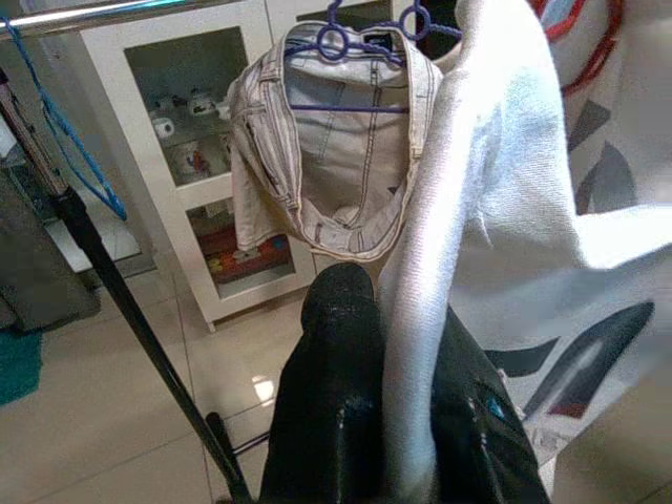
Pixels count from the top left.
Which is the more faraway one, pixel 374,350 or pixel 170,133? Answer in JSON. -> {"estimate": "pixel 170,133"}
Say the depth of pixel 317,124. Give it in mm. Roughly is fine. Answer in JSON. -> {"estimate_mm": 628}
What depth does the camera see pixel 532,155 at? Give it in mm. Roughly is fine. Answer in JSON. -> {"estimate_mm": 83}
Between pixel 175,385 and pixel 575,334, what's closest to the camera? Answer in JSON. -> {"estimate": "pixel 575,334"}
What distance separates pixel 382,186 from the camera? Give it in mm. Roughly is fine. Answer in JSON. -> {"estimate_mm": 660}
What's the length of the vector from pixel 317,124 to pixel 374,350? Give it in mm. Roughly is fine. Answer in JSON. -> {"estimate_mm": 602}
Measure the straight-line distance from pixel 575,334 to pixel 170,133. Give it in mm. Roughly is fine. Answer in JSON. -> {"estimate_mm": 997}
